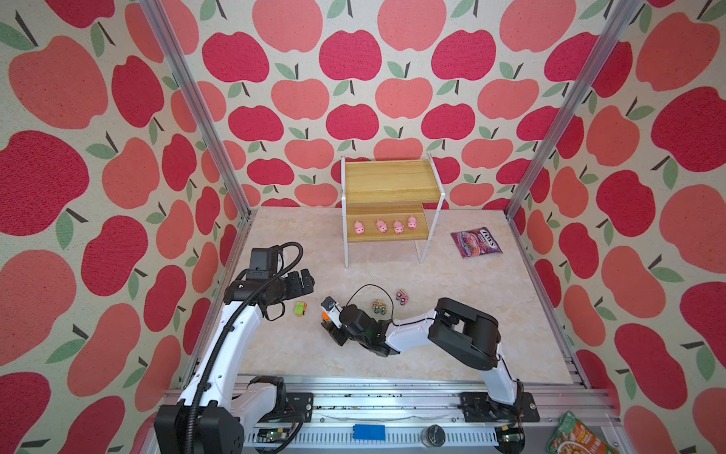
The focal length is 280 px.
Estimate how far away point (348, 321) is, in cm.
70.5
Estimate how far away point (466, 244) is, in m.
1.085
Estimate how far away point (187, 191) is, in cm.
86.5
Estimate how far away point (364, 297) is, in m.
0.972
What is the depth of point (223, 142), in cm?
101.5
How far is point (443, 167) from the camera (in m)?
1.105
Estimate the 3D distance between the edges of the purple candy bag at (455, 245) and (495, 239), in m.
0.158
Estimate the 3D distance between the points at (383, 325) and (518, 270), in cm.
62.9
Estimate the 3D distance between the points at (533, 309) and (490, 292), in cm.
14.5
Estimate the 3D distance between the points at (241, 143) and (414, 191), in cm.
66.6
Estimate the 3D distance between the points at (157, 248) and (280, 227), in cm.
49.0
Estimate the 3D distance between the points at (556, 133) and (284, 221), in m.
1.080
